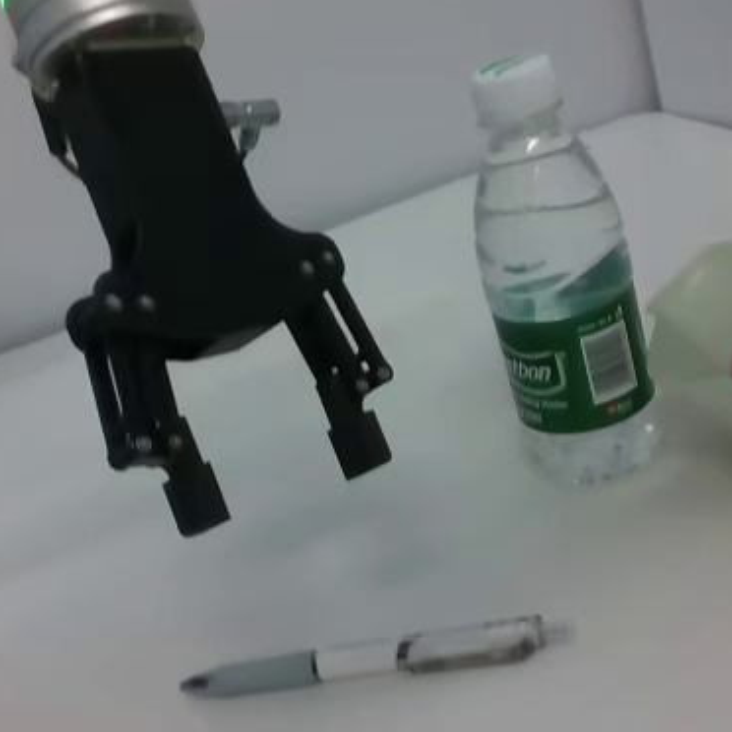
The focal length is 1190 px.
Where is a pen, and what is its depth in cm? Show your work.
Pixel: (382, 658)
Opposite edges: (184, 690), (569, 631)
Span in pixels = √((569 − 184)² + (690 − 631)²) = 389 px
Actual span ≈ 14.7 cm
Distance from the camera = focal length × actual span / span in pixels = 1190 × 14.7 / 389 = 45.0 cm
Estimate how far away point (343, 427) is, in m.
0.428
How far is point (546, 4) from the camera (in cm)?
90.6
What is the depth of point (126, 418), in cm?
37.8
